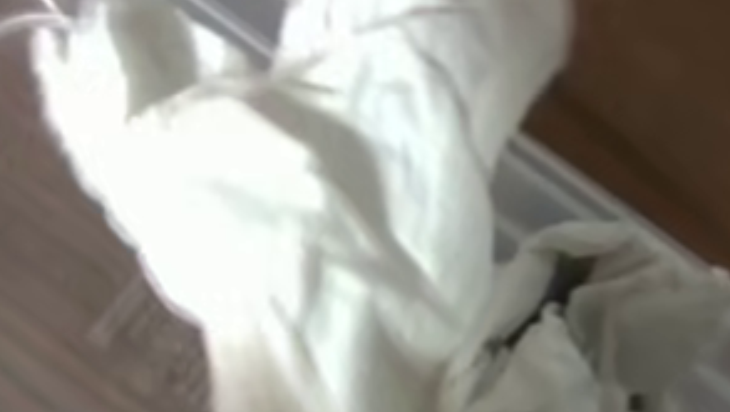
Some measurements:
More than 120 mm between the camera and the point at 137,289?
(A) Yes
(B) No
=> A
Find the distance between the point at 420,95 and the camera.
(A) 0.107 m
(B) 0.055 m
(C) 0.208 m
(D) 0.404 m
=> A
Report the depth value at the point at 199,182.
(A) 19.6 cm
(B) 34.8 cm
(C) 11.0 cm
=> C
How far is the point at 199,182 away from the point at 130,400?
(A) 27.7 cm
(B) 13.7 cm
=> B
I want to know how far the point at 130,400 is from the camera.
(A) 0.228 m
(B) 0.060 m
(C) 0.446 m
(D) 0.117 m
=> A
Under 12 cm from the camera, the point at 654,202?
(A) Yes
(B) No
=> B
